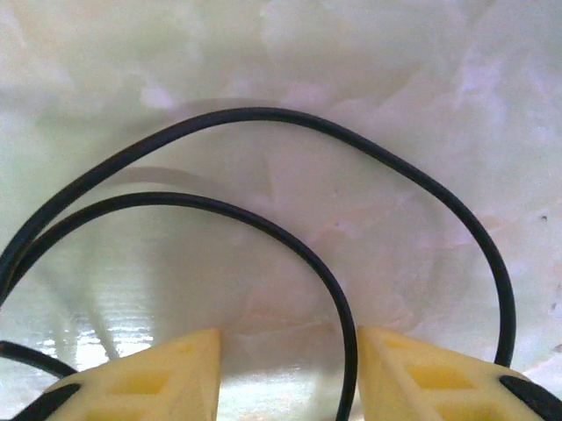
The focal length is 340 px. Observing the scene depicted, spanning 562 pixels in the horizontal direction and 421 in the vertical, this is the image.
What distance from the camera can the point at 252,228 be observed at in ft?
0.29

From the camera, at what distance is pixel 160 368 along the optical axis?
0.235ft

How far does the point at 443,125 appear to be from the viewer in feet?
0.29

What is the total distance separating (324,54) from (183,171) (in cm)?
4.5

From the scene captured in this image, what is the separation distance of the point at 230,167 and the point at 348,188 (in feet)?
0.10

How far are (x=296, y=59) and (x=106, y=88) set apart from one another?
4.6cm

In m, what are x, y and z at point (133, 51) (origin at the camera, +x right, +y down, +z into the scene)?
(-0.036, -0.038, 0.080)

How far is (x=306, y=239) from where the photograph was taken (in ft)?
0.30

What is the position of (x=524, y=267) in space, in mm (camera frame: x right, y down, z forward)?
(69, 16, 97)

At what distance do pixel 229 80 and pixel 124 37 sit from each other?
26 millimetres

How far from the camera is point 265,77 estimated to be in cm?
8.4

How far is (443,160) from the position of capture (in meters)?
0.09

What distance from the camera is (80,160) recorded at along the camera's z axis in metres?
0.08

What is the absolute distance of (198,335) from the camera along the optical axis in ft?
0.28
